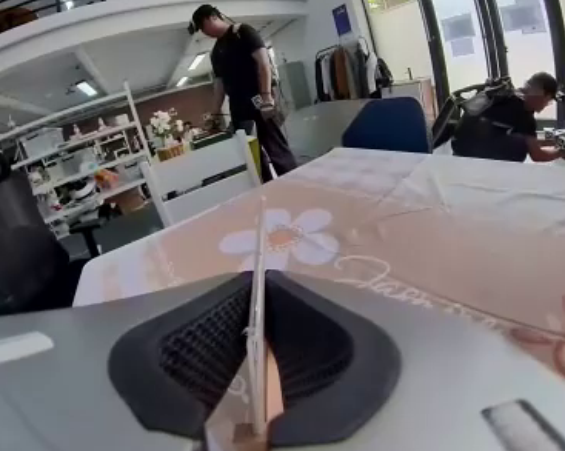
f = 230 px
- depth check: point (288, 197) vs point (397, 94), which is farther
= point (397, 94)
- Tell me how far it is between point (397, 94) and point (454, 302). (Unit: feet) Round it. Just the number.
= 11
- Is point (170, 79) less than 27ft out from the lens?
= Yes.
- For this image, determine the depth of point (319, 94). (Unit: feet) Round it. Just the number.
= 11
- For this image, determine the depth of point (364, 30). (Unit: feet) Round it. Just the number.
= 8
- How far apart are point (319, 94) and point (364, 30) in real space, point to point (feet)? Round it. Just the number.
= 4
